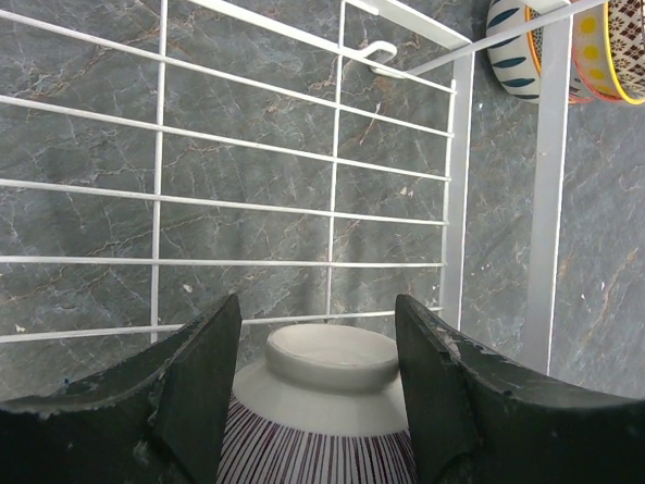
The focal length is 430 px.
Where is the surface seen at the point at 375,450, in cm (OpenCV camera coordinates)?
(1.4, 5.5, 11.1)

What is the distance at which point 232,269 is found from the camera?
231 millimetres

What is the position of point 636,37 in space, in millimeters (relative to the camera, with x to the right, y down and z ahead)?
(179, -117, 241)

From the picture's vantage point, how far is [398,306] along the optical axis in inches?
5.30

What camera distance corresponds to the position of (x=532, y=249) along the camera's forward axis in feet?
0.713

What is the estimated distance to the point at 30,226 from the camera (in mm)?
179

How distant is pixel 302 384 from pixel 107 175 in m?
0.137

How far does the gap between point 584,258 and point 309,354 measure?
0.435 meters

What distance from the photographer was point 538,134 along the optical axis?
0.216m

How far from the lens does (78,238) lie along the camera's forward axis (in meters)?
0.189

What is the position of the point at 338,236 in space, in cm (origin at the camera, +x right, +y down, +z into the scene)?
(1.0, -0.3, 27.0)

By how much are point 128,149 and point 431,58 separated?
222mm

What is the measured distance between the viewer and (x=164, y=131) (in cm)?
20.0

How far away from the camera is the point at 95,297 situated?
0.637 feet

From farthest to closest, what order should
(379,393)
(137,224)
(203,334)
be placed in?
(137,224) → (379,393) → (203,334)

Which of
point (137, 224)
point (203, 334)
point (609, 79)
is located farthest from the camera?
point (609, 79)

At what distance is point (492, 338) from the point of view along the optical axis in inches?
14.51

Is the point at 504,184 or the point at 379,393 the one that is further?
the point at 504,184

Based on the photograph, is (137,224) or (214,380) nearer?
(214,380)

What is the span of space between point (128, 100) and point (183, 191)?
0.049 meters

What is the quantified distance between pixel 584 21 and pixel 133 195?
0.278 metres

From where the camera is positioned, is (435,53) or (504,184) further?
(504,184)

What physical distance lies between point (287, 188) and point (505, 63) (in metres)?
0.195
